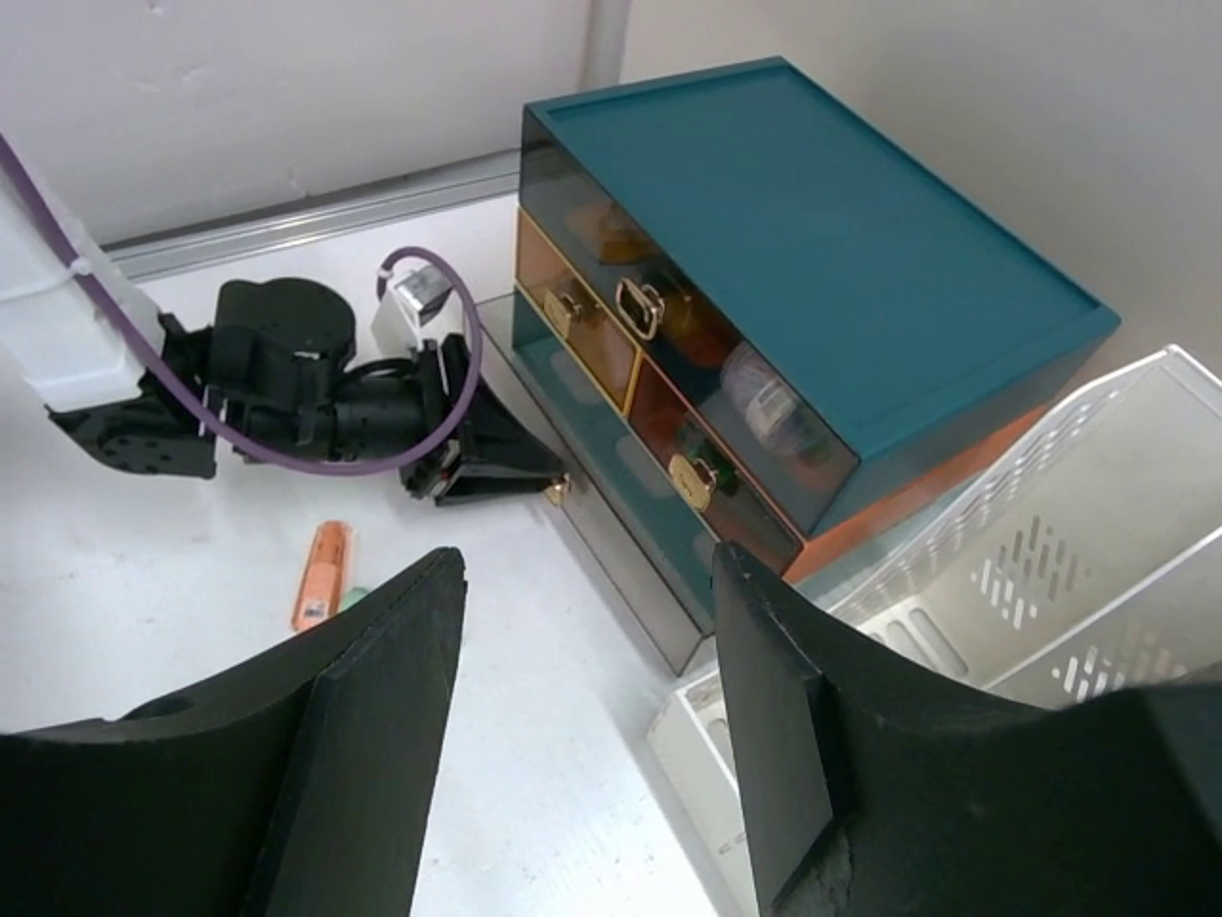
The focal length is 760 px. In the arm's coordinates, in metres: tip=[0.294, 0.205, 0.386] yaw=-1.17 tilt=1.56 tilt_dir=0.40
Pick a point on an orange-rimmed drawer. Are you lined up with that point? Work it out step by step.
Orange-rimmed drawer: at (579, 319)
Spot straight below the gripper: (497, 897)
Gap right in the image ≈ 0.021 m
Gap up in the image ≈ 0.341 m
Image right, in the arm's axes = (cos(yaw), sin(yaw)) = (cos(-1.17), sin(-1.17)) = (0.390, -0.921)
Image up, in the arm's axes = (-sin(yaw), cos(yaw)) = (0.921, 0.390)
Move = gap right * image right + gap up * image up = 0.021 * (0.390, -0.921) + 0.341 * (0.921, 0.390) = (0.322, 0.114) m
Target = tip + move = (0.294, 0.205) + (0.322, 0.114) = (0.616, 0.319) m
Length of the move = sqrt(0.322^2 + 0.114^2) = 0.342 m
Lined up (within 0.02 m)? 0.342 >= 0.02, so no
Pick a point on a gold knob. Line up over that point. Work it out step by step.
Gold knob: at (694, 478)
Spot straight below the gripper: (497, 897)
Gap right in the image ≈ 0.095 m
Gap up in the image ≈ 0.209 m
Image right, in the arm's axes = (cos(yaw), sin(yaw)) = (cos(-1.17), sin(-1.17)) = (0.390, -0.921)
Image up, in the arm's axes = (-sin(yaw), cos(yaw)) = (0.921, 0.390)
Move = gap right * image right + gap up * image up = 0.095 * (0.390, -0.921) + 0.209 * (0.921, 0.390) = (0.230, -0.006) m
Target = tip + move = (0.294, 0.205) + (0.230, -0.006) = (0.524, 0.199) m
Length of the move = sqrt(0.230^2 + (-0.006)^2) = 0.230 m
Lined up before moving (within 0.02 m)? 0.230 >= 0.02, so no
